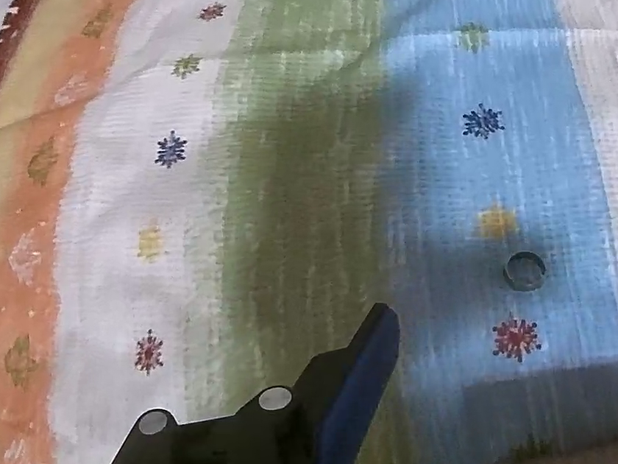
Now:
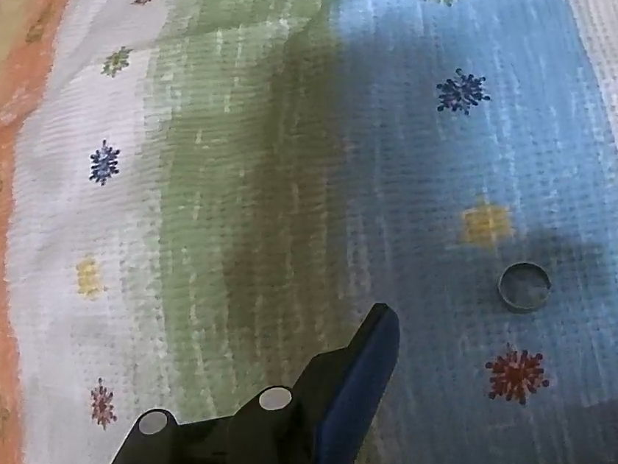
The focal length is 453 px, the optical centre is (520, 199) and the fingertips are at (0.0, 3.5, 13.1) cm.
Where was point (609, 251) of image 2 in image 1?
[591, 248]
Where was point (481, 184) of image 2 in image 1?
[495, 192]
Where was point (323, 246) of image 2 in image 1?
[368, 230]
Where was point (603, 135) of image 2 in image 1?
[590, 161]
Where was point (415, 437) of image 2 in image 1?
[432, 384]
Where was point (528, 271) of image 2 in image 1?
[528, 260]
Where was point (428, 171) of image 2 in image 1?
[454, 180]
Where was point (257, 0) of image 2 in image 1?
[314, 31]
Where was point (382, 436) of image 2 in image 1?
[405, 382]
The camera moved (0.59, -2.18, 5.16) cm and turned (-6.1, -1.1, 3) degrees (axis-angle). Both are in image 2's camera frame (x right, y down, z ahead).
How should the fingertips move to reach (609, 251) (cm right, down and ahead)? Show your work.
Match in image 1: (591, 248)
Lens distortion: small
Without the rotation = (591, 248) rotated by (6.1, 1.1, -3) degrees = (601, 196)
Parallax in y = 196 - 251 = -55 px
Pixels from centre = 196 - 199 = -3 px
Depth = (focal length · move down - pixels from centre · move ahead) / parallax = (453 · (-2.18) - (-3) · 5.16) / (-55) = (-987.54 - (-15.48)) / (-55) = -972.06 / (-55) = 17.7 cm
Right of the camera = (x - centre x) · depth / focal length = (609 - 520) · 17.7 / 453 = 3.5 cm
Down from the camera = (y - centre y) · depth / focal length = (251 - 199) · 17.7 / 453 = 2.0 cm
Offset = (right, down, depth) - fingertips = (3.5, 2.0, 17.7) - (0.0, 3.5, 13.1) = (3.5, -1.5, 4.6) cm
Between the fingers? no
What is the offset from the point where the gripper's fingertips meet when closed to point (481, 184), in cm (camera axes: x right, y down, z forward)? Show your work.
Match in image 1: (495, 192)
Lens distortion: small
Without the rotation = (495, 192) rotated by (6.1, 1.1, -3) degrees = (502, 145)
Parallax in y = 145 - 184 = -39 px
Pixels from centre = 145 - 199 = -54 px
Depth = (focal length · move down - pixels from centre · move ahead) / parallax = (453 · (-2.18) - (-54) · 5.16) / (-39) = (-987.54 - (-278.64)) / (-39) = -708.9 / (-39) = 18.2 cm
Right of the camera = (x - centre x) · depth / focal length = (481 - 520) · 18.2 / 453 = -1.6 cm
Down from the camera = (y - centre y) · depth / focal length = (184 - 199) · 18.2 / 453 = -0.6 cm
Offset = (right, down, depth) - fingertips = (-1.6, -0.6, 18.2) - (0.0, 3.5, 13.1) = (-1.6, -4.1, 5.1) cm
Between the fingers? no
